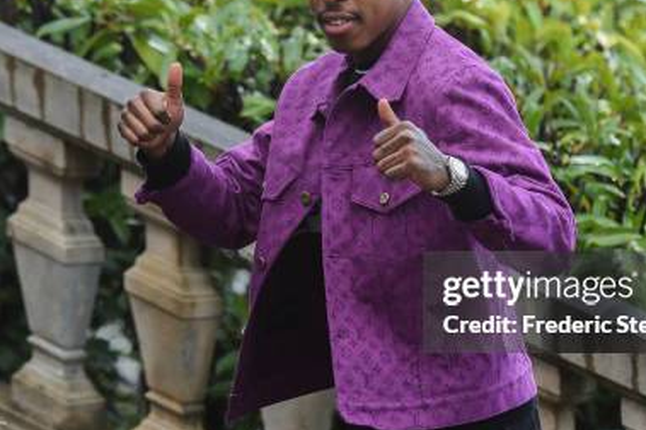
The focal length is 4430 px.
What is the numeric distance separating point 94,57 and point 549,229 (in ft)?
15.4

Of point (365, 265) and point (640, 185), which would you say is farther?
point (640, 185)

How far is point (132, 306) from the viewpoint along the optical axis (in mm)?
11462

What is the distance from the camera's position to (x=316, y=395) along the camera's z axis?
35.5 feet

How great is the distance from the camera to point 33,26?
43.6 feet

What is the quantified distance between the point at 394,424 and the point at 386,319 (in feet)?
0.78

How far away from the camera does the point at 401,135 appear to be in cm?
773

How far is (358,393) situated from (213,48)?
4034mm

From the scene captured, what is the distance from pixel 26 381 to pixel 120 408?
2.23 feet

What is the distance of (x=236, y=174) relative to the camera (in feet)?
30.3

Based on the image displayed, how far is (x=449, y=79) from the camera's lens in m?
8.45

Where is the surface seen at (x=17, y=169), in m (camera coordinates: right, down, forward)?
(-0.89, -0.13, 12.89)

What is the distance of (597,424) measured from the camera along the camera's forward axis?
12122 millimetres

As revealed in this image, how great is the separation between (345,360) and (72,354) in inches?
124

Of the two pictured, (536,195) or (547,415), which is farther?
(547,415)

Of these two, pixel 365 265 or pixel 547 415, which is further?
pixel 547 415

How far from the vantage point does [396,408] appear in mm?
8388

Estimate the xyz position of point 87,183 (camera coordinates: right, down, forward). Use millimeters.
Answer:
(-657, -88, 12364)

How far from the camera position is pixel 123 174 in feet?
37.3

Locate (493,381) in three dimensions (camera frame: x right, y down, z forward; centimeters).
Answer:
(33, 32, 849)

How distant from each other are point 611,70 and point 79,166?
2.54m
